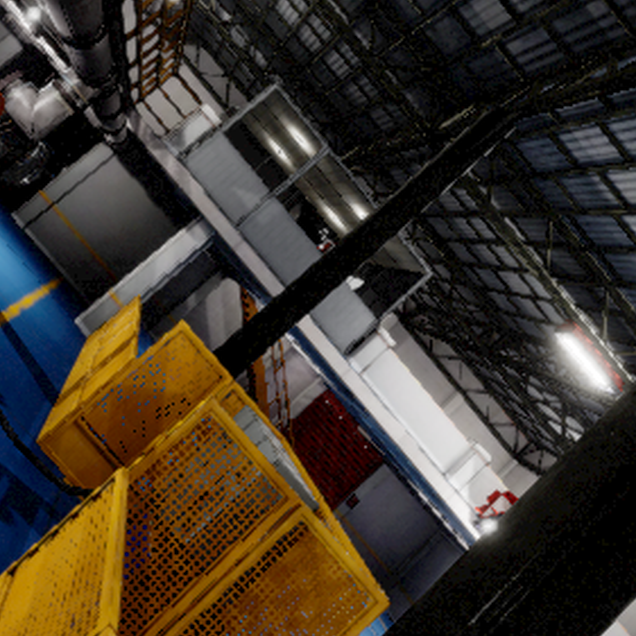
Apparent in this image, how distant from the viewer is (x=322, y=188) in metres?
20.4

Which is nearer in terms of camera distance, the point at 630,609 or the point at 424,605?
the point at 424,605

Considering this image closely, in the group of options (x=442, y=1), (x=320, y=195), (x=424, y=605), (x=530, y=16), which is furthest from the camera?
(x=320, y=195)

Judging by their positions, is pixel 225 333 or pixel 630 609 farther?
pixel 225 333

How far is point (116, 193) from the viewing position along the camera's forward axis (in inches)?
779

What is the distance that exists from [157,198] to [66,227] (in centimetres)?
265

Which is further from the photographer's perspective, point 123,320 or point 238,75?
point 238,75

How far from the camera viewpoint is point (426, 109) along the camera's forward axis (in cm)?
1623

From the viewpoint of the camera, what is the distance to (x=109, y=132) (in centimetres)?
1328

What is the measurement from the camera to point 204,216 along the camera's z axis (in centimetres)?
1656

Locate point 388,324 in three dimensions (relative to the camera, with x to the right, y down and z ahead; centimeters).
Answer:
(277, -1, 3067)

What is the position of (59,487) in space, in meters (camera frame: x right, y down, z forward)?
(-2.97, 1.85, 8.47)

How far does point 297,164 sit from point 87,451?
1336cm

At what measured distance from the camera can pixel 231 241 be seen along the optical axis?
16.8 metres

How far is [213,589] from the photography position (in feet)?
17.5

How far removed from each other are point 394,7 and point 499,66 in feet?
8.73

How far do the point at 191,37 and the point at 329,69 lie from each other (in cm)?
1101

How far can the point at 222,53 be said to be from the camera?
2651cm

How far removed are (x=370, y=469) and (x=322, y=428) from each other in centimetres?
262

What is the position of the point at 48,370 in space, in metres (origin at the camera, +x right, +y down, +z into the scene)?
(-4.34, 0.75, 11.56)

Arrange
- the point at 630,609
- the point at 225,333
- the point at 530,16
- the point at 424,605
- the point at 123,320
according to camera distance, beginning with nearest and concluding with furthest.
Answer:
the point at 424,605
the point at 530,16
the point at 123,320
the point at 630,609
the point at 225,333

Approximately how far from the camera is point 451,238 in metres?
21.7

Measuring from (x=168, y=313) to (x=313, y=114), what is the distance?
10.2m
